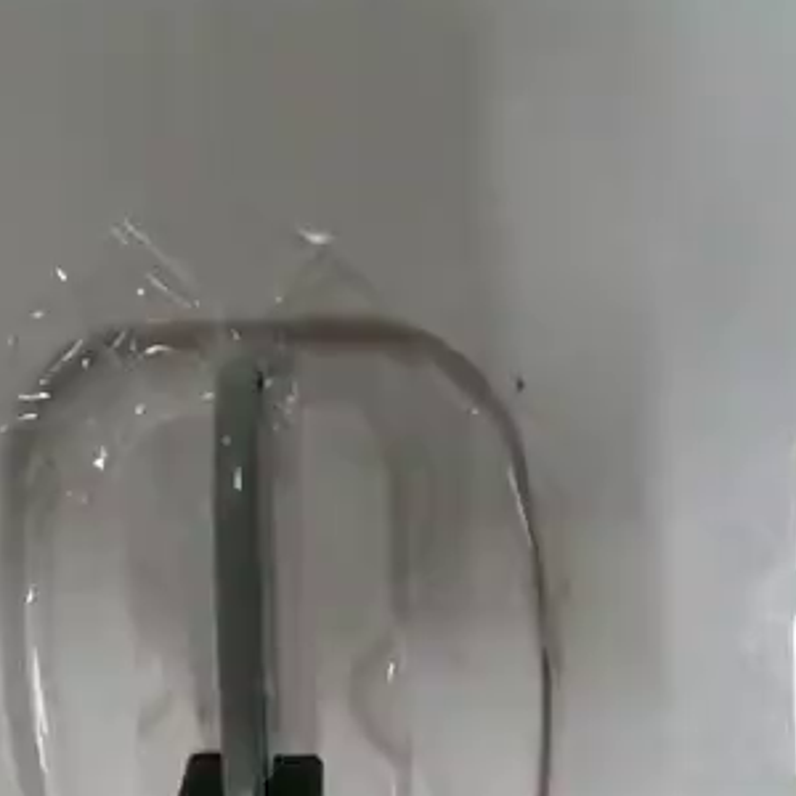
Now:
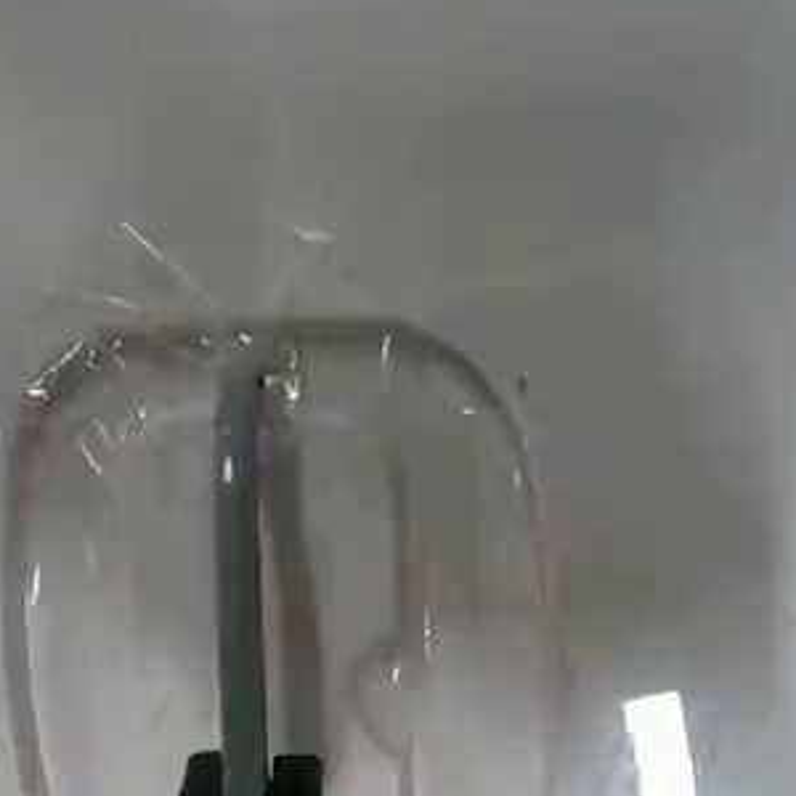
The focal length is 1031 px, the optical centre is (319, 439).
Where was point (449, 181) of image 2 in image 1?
[88, 22]
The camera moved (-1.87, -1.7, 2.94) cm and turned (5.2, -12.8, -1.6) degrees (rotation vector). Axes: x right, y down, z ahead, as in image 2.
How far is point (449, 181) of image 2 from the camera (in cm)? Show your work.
Same point in image 1: (88, 22)
Lens distortion: small
With the camera's turn undone = (88, 22) rotated by (-5.2, 12.8, 1.6) degrees = (335, 133)
Parallax in x = 335 − 449 = -114 px
Pixels from centre = 335 − 319 = 16 px
Depth = (focal length × move right − pixels from centre × move ahead) ÷ parallax = (1031 × (-1.87) − 16 × 2.94) ÷ (-114) = (-1927.97 − 47.04) ÷ (-114) = -1975.01 ÷ (-114) = 17.3 cm
